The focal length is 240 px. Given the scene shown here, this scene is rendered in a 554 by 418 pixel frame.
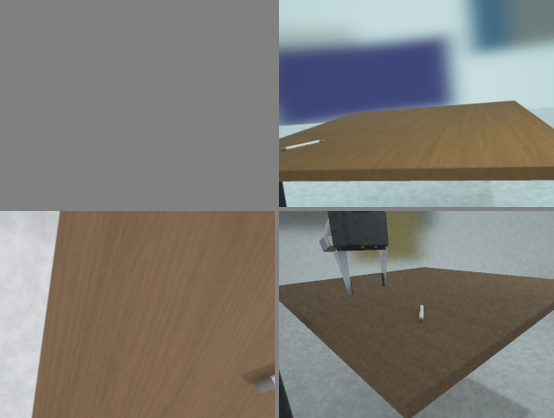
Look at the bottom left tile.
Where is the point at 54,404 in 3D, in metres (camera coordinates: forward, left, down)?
(0.230, 0.079, 0.085)

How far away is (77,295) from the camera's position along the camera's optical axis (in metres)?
0.179

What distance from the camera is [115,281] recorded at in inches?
6.84

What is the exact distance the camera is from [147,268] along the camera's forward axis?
0.555 feet

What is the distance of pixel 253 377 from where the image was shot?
21.0 cm

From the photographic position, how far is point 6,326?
959 mm

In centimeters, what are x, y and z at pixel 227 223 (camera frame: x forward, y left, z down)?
(15.5, -5.7, -5.7)

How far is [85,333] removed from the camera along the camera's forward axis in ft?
0.636

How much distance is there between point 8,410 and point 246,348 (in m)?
1.293

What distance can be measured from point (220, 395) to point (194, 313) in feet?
0.287

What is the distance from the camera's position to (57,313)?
186 millimetres

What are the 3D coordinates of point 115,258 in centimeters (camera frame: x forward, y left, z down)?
(16.6, 1.5, -3.8)

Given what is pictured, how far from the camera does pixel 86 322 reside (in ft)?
0.621

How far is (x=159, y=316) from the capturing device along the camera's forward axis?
0.608 feet
